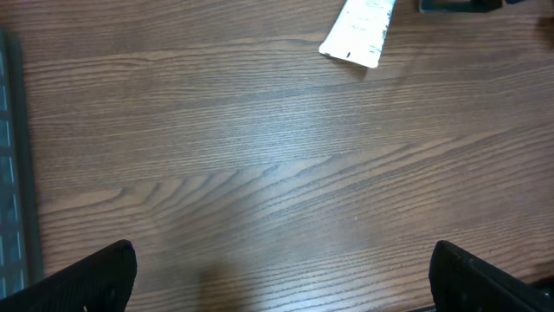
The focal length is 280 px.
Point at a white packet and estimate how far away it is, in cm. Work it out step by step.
Pixel: (352, 43)
Edges: (336, 21), (385, 34)
Apparent size = √((385 − 336)² + (34 − 21)²) = 51 px
Actual size ≈ 6.6 cm
Depth = focal length × actual size ÷ apparent size = 280 × 6.6 ÷ 51 = 36.2 cm
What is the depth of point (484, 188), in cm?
37.5
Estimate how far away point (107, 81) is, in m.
0.335
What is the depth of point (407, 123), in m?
0.371
